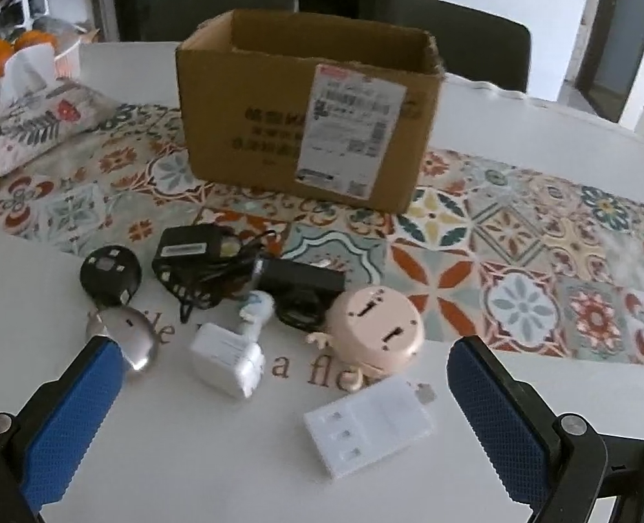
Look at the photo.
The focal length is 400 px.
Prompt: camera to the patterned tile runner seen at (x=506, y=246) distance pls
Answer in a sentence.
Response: From where the picture was taken, the patterned tile runner seen at (x=506, y=246) is about 39 centimetres away.

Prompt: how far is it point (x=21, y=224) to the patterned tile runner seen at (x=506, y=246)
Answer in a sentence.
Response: The vector from point (x=21, y=224) to the patterned tile runner seen at (x=506, y=246) has a length of 52 centimetres.

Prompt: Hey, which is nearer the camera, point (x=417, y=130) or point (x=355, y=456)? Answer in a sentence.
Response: Between point (x=417, y=130) and point (x=355, y=456), the one more in the foreground is point (x=355, y=456).

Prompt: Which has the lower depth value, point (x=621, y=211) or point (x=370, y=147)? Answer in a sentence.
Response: From the camera's viewpoint, the closer of point (x=621, y=211) and point (x=370, y=147) is point (x=370, y=147).

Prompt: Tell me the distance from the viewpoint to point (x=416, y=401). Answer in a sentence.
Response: The distance between the camera and point (x=416, y=401) comes out to 26 centimetres.

